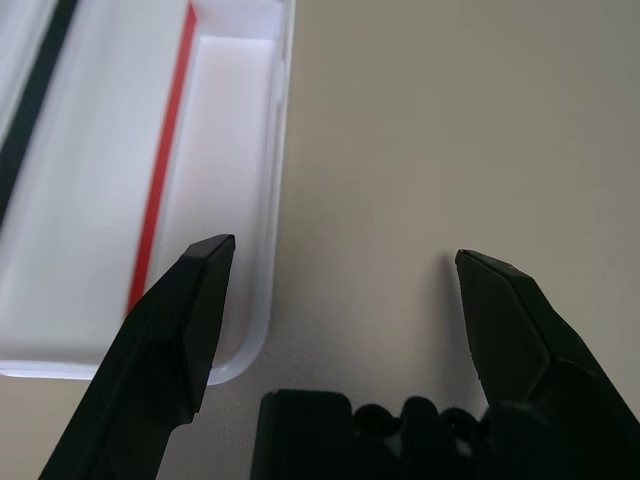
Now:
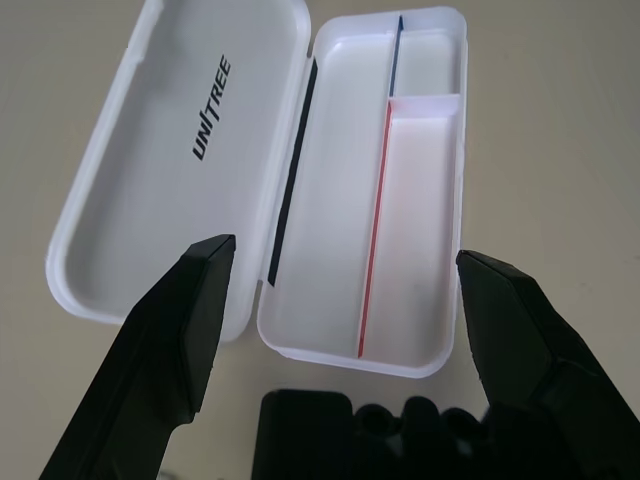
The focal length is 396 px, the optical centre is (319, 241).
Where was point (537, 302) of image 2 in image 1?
on the gripper
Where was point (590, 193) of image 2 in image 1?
out of view
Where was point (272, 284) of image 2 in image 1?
hidden
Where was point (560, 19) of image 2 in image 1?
out of view
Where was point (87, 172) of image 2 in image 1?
out of view
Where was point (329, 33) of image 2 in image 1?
out of view
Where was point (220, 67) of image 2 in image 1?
out of view
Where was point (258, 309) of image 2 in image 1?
hidden
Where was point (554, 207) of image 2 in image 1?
hidden
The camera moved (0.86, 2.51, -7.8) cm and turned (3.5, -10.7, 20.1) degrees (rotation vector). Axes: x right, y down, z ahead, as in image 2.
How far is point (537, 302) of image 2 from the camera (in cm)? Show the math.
In image 1: it moves with the camera, so can't triangulate
Depth ≈ 8.7 cm
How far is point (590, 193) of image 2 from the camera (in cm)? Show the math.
In image 1: out of view, so can't triangulate
Depth ≈ 17.5 cm
